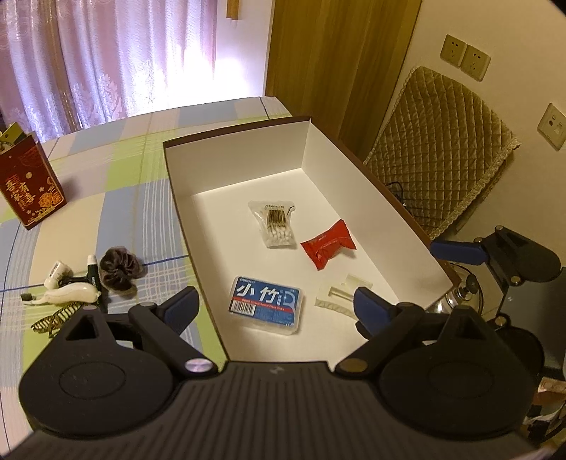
Is pixel 488,230 less than 1000 mm from the camera?
Yep.
Is pixel 304,182 farther from the camera than pixel 236,318, or is it the other way around?
Pixel 304,182.
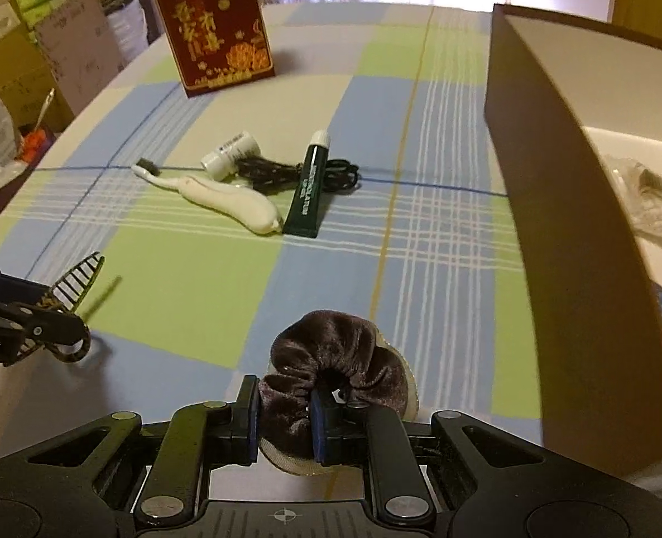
Is pixel 183,378 less than 100 mm from the camera?
Nope.
Is pixel 379,34 farther from the camera than pixel 315,337, or is it the other way around?
Pixel 379,34.
